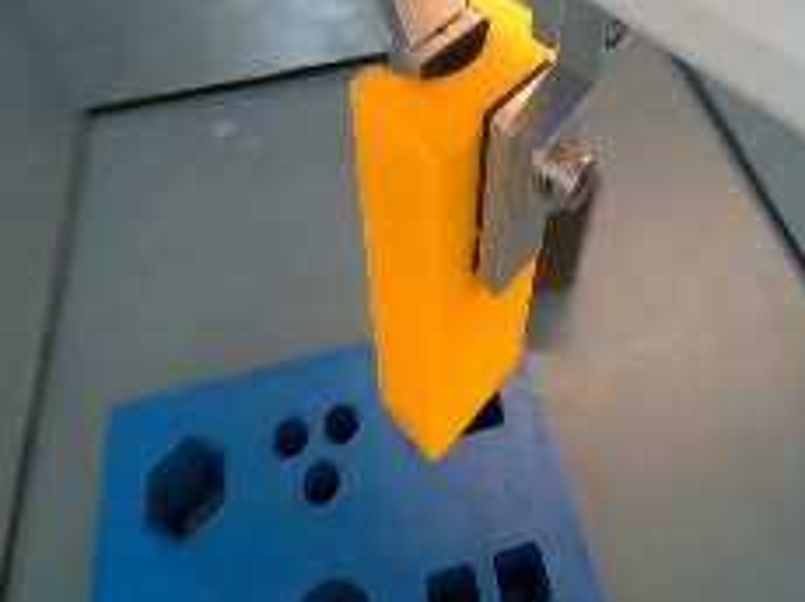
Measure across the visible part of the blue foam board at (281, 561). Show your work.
True size ≈ 23.2 cm
Opposite edges: (96, 561), (589, 561)
Apparent size = 589 − 96 = 493 px
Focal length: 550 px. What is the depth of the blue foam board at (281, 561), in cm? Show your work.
Distance from the camera = focal length × true size / apparent size = 550 × 23.2 / 493 = 25.9 cm
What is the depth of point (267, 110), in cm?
48.1
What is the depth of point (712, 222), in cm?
42.3
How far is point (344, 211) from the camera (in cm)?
42.5
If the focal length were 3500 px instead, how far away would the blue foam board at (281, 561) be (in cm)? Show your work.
Distance from the camera = focal length × true size / apparent size = 3500 × 23.2 / 493 = 164.7 cm
